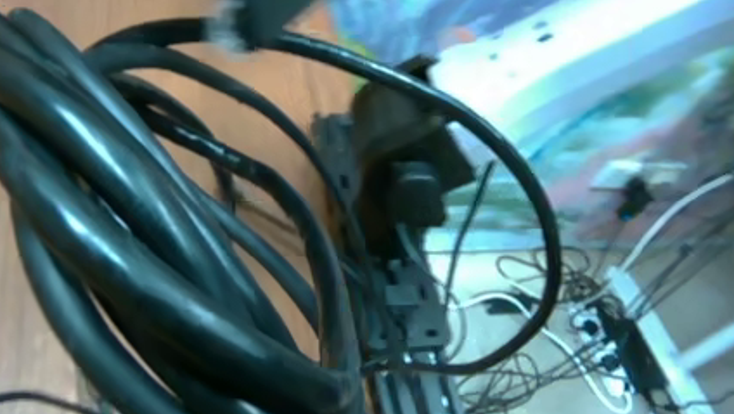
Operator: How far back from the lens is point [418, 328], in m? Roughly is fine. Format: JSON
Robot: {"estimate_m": 0.41}
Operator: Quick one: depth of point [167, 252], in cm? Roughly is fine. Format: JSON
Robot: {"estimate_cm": 7}
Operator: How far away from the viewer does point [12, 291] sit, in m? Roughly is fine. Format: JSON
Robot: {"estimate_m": 0.37}
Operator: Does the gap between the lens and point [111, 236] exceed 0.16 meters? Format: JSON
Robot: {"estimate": false}
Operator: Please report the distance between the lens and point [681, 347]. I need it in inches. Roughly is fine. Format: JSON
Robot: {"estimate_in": 64}
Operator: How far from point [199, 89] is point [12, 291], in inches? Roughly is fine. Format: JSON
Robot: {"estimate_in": 10}
